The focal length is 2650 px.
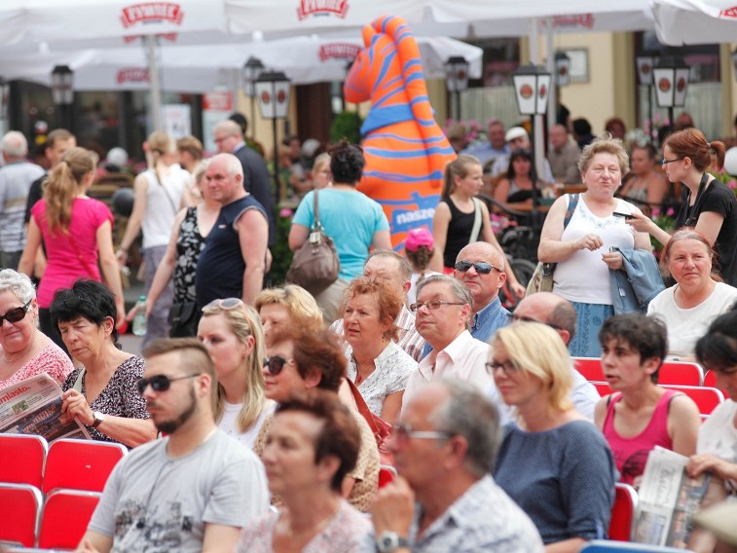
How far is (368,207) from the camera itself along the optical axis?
1703cm

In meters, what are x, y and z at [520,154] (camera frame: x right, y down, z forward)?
(1.51, -1.21, 26.29)

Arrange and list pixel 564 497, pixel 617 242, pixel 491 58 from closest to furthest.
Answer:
pixel 564 497 → pixel 617 242 → pixel 491 58

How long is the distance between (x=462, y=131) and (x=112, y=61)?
6742mm

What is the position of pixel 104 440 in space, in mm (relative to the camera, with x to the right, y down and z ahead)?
(-1106, 688, 11124)

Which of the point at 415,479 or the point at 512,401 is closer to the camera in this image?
the point at 415,479

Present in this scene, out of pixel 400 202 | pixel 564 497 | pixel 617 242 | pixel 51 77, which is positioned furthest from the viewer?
pixel 51 77

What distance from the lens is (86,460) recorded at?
10092 millimetres

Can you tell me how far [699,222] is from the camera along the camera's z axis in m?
14.3

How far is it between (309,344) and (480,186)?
26.9ft

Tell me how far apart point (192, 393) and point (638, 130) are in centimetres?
2424

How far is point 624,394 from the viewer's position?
9.09 metres

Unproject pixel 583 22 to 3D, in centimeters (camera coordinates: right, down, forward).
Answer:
(242, -286, 2986)

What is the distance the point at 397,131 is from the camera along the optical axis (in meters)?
20.6

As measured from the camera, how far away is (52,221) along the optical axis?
56.0 feet

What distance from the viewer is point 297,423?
23.1 ft

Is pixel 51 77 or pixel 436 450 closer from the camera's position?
pixel 436 450

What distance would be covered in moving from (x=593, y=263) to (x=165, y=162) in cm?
921

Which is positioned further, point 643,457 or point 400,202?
point 400,202

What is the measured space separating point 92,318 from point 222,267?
4507 mm

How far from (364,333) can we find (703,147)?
11.4 feet

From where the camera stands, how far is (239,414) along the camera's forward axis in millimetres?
10011

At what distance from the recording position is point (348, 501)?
8.38 meters
